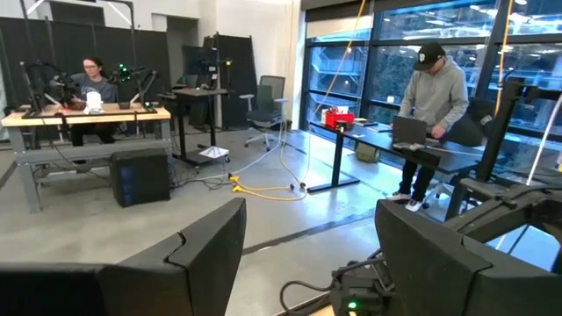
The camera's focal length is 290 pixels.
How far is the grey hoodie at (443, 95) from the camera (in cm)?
234.8
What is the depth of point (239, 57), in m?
4.693
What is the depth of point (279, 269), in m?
2.015
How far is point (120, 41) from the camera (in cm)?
360.4
